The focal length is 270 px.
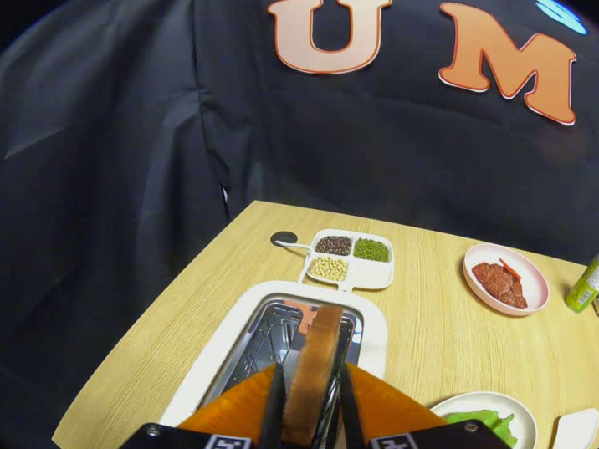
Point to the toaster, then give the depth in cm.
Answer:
(206, 353), 15.5 cm

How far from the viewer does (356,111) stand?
24.68 inches

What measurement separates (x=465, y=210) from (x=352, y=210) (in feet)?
1.056

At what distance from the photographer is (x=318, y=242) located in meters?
0.524

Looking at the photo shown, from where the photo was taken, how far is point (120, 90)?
0.523 m

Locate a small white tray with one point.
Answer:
(575, 436)

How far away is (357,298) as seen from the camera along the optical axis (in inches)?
7.94

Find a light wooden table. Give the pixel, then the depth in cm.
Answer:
(440, 346), 31.1 cm

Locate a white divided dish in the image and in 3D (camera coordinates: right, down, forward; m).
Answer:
[355,260], at (0.096, 0.070, 0.463)

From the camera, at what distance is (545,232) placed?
1.703 ft

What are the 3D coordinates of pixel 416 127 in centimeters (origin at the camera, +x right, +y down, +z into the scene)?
(27.2, -27.5, 57.8)

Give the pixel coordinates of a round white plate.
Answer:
[519, 411]

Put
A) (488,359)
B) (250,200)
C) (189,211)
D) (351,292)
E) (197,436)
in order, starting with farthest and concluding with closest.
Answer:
(250,200), (189,211), (351,292), (488,359), (197,436)

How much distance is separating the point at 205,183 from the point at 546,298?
97.4cm

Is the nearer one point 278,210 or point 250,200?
point 278,210

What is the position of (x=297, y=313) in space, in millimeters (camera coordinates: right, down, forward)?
(-2, 76, 195)

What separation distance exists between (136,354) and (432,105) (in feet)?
2.579

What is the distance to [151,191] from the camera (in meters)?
0.718

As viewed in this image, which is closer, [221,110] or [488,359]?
[488,359]

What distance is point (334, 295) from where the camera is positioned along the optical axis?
20.6 cm

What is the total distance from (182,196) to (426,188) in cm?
71.0

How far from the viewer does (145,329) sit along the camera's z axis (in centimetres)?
34.1

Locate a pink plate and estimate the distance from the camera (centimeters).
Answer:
(528, 278), 40.7 centimeters
